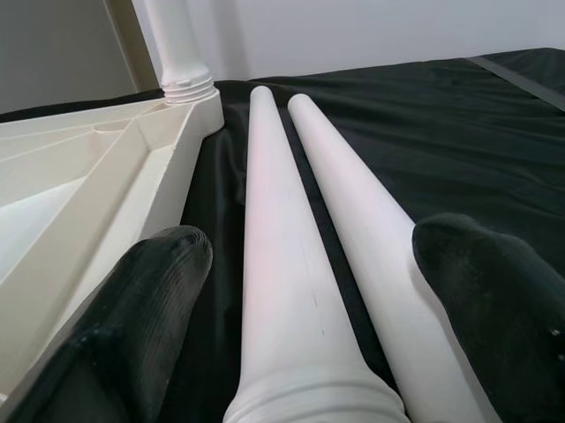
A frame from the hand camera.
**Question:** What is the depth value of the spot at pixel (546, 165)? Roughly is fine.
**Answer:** 257 mm

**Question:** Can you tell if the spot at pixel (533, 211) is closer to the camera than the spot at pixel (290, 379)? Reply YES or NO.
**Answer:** NO

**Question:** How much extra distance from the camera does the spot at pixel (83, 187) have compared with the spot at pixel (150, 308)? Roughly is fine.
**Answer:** 143 mm

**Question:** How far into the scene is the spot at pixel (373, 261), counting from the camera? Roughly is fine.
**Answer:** 137 mm

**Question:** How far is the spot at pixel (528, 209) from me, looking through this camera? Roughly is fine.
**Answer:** 209 mm

